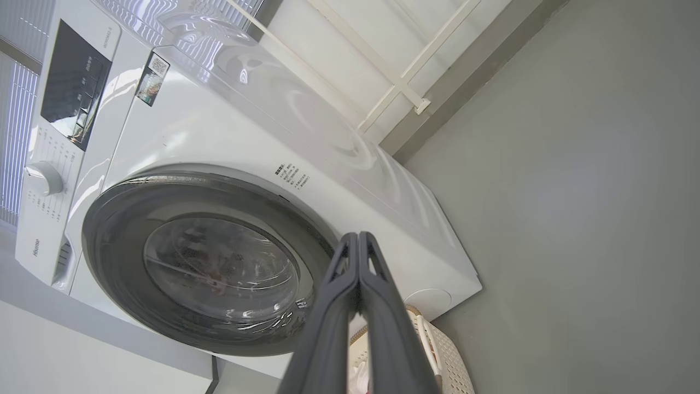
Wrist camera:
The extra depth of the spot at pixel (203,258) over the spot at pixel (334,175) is 8.7cm.
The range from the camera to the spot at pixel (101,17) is 32.3cm.
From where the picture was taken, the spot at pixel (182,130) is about 38.7cm away.
